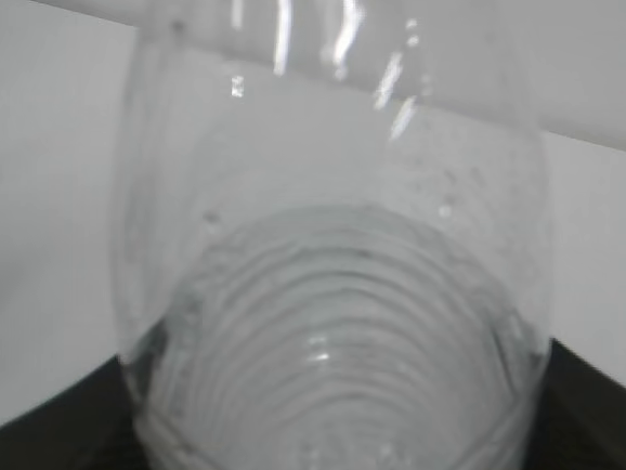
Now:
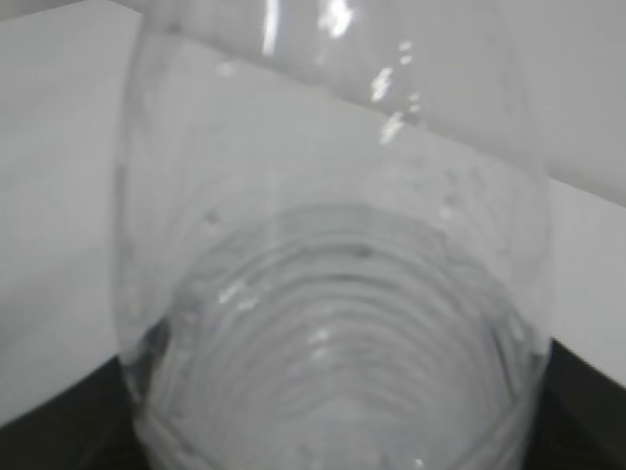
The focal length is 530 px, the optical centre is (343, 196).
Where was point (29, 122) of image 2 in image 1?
out of view
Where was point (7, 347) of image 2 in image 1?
out of view
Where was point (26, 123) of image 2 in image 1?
out of view
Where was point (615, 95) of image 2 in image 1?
[493, 17]
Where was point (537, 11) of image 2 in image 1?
out of view
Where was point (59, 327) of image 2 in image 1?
out of view
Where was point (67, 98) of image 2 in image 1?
out of view
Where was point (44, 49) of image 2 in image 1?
out of view
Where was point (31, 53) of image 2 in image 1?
out of view
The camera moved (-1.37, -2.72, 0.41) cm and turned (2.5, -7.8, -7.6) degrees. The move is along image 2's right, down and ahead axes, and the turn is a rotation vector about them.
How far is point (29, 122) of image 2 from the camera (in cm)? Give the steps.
Match in image 1: out of view, so can't triangulate
Depth by eye ≈ 54.2 cm
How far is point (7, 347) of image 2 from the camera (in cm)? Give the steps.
Match in image 1: out of view, so can't triangulate
Depth by eye ≈ 32.2 cm
